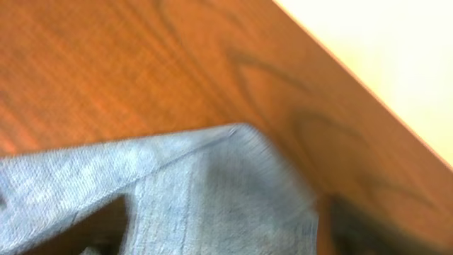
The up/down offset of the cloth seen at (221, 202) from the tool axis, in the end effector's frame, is 7 cm down.
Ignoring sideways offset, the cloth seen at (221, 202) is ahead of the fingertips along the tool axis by 8 cm.
